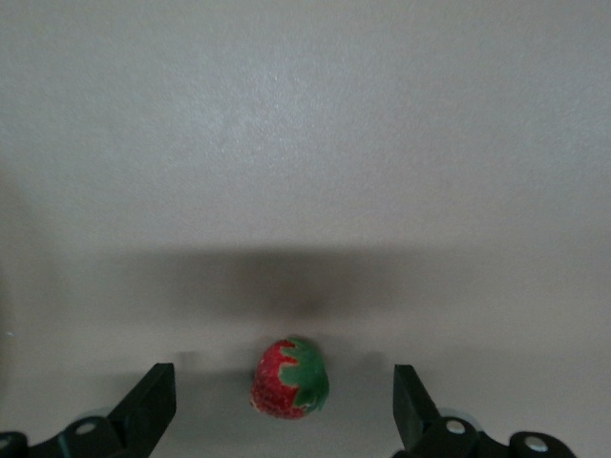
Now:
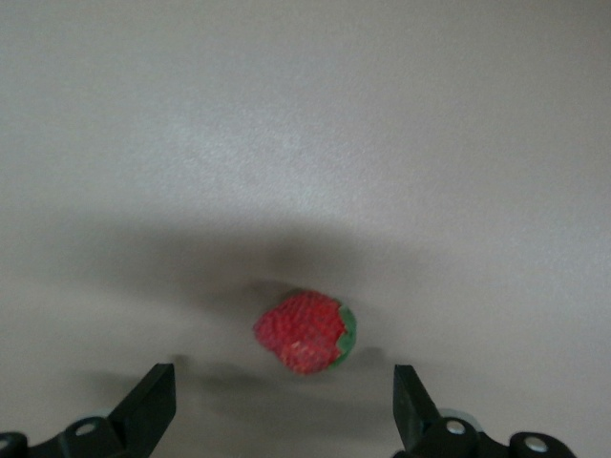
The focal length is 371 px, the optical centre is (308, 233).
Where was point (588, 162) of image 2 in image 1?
out of view
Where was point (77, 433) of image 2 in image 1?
on the gripper
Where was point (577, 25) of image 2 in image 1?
out of view
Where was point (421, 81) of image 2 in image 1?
out of view
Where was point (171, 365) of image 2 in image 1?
on the gripper
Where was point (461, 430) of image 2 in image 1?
on the gripper
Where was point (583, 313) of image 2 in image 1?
out of view
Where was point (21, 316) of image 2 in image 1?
out of view
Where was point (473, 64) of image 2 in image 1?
out of view
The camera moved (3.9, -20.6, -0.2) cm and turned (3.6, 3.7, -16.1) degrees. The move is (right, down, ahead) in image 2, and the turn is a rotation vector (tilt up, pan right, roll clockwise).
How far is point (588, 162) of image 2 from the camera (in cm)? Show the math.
Same point in image 1: out of view, so can't triangulate
Depth by eye: about 16.2 cm
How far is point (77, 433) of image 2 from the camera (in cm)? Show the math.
Same point in image 1: it moves with the camera, so can't triangulate
Depth by eye: about 10.0 cm
